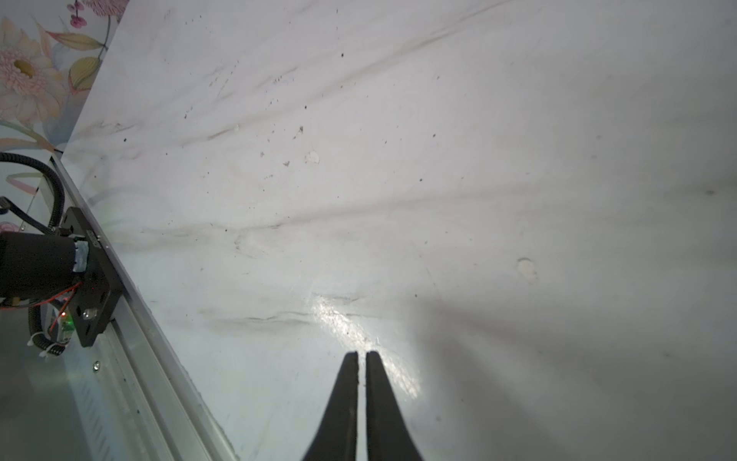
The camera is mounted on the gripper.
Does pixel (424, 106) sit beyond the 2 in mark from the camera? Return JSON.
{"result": true}
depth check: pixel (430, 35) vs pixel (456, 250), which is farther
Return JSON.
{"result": "pixel (430, 35)"}
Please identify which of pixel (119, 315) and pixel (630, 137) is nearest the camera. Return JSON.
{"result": "pixel (630, 137)"}
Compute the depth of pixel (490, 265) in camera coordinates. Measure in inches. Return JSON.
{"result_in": 4.6}
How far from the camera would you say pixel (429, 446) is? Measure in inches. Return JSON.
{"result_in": 4.5}
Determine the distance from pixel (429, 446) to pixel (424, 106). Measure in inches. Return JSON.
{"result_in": 6.2}
